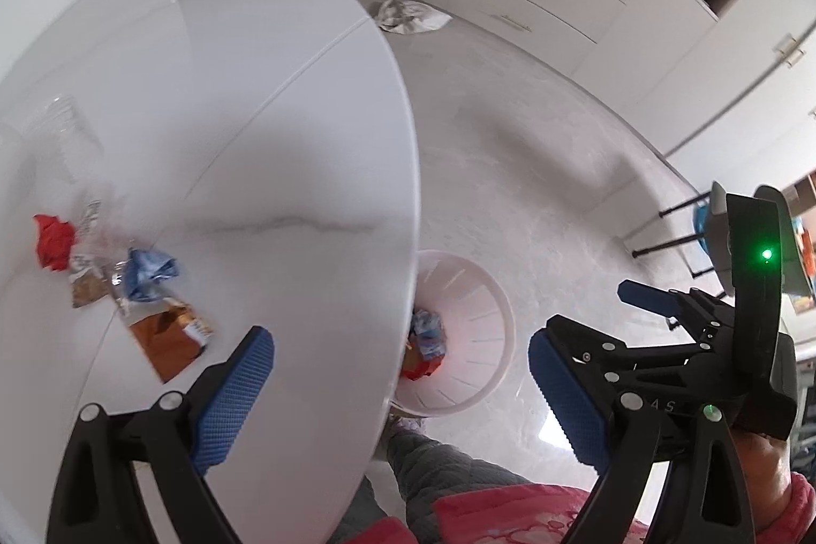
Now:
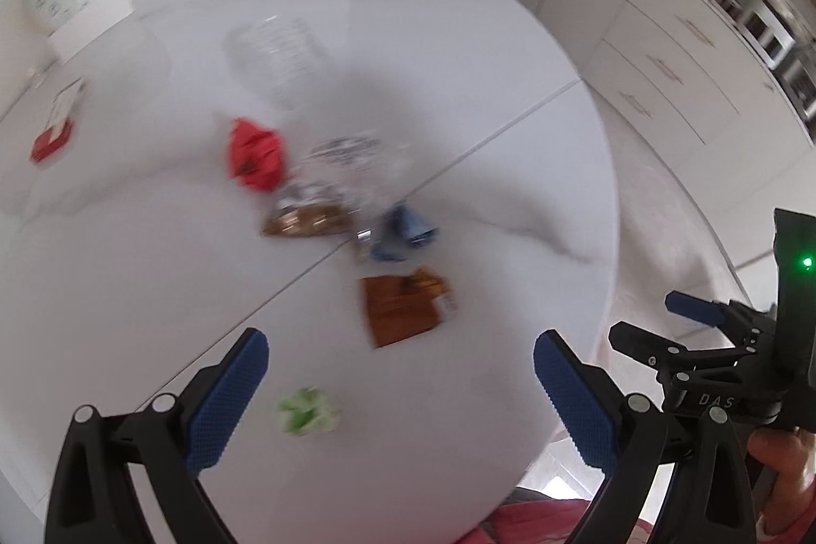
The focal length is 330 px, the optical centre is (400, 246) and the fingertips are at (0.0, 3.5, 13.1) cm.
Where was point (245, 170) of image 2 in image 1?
[47, 259]
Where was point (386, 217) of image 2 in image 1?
[130, 264]
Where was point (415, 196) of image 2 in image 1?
[169, 228]
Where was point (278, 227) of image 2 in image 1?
[77, 298]
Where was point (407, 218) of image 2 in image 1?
[143, 259]
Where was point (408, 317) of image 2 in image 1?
[175, 350]
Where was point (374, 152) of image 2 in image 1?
[98, 214]
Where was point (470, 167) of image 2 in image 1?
[217, 175]
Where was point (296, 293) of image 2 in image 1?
[105, 349]
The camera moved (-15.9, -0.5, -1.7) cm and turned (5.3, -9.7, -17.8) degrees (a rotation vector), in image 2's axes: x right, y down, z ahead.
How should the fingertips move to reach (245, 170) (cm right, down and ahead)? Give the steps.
In image 1: (47, 259)
Lens distortion: too large to triangulate
Depth by eye ≈ 23.3 cm
Right of the camera ≈ -12.1 cm
Down from the camera ≈ -5.9 cm
From the fingertips = (right, down, depth) - fingertips = (-12.1, -5.9, 23.3) - (0.0, 3.5, 13.1) = (-12.1, -9.4, 10.2) cm
Would closing now pinch that exact spot? no
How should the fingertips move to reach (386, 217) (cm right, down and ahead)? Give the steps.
In image 1: (130, 264)
Lens distortion: too large to triangulate
Depth by eye ≈ 23.0 cm
Right of the camera = (x - centre x) · depth / focal length = (386 - 400) · 23.0 / 330 = -1.0 cm
Down from the camera = (y - centre y) · depth / focal length = (217 - 246) · 23.0 / 330 = -2.0 cm
From the fingertips = (right, down, depth) - fingertips = (-1.0, -2.0, 23.0) - (0.0, 3.5, 13.1) = (-1.0, -5.5, 9.9) cm
Would closing now pinch that exact spot? no
